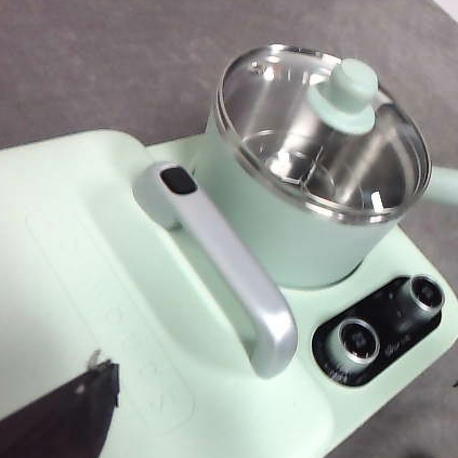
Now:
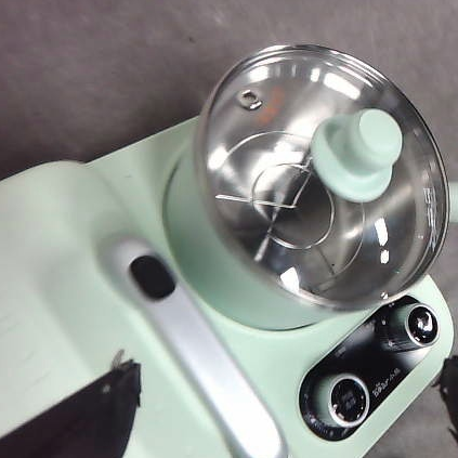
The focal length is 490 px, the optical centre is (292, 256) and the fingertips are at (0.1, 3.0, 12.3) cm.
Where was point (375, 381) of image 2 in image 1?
[386, 343]
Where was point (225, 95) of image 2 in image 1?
[237, 69]
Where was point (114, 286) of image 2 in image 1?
[147, 209]
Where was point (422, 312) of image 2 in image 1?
[426, 283]
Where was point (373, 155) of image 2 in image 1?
[355, 85]
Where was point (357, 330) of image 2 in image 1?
[367, 299]
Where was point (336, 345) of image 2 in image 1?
[347, 308]
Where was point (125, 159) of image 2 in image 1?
[158, 150]
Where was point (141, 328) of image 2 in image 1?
[167, 241]
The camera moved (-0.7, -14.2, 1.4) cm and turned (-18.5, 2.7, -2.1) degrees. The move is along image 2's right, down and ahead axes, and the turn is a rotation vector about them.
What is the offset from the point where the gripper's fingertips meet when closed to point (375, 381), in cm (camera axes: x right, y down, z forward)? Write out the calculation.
Same point in image 1: (386, 343)
Lens distortion: small
Corrected for the turn = (386, 343) rotated by (18.5, -2.7, 2.1) degrees = (361, 186)
Disparity in y = 186 - 381 = -195 px
Pixels from centre = 186 - 256 = -70 px
Depth = (focal length · move down - pixels from centre · move ahead) / disparity = (490 · (-14.2) - (-70) · 1.4) / (-195) = (-6958 - (-98)) / (-195) = -6860 / (-195) = 35.2 cm
Right of the camera = (x - centre x) · depth / focal length = (375 - 292) · 35.2 / 490 = 6.0 cm
Down from the camera = (y - centre y) · depth / focal length = (381 - 256) · 35.2 / 490 = 9.0 cm
From the fingertips = (right, down, depth) - fingertips = (6.0, 9.0, 35.2) - (0.1, 3.0, 12.3) = (5.9, 6.0, 22.9) cm
Would closing now pinch that exact spot? no
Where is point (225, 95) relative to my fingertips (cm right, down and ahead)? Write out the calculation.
Same point in image 1: (237, 69)
Lens distortion: small
Corrected for the turn = (237, 69) rotated by (18.5, -2.7, 2.1) degrees = (211, -152)
Disparity in y = -152 - 95 = -247 px
Pixels from centre = -152 - 256 = -408 px
Depth = (focal length · move down - pixels from centre · move ahead) / disparity = (490 · (-14.2) - (-408) · 1.4) / (-247) = (-6958 - (-571.2)) / (-247) = -6386.8 / (-247) = 25.9 cm
Right of the camera = (x - centre x) · depth / focal length = (225 - 292) · 25.9 / 490 = -3.5 cm
Down from the camera = (y - centre y) · depth / focal length = (95 - 256) · 25.9 / 490 = -8.5 cm
From the fingertips = (right, down, depth) - fingertips = (-3.5, -8.5, 25.9) - (0.1, 3.0, 12.3) = (-3.6, -11.5, 13.6) cm
Would closing now pinch that exact spot? no
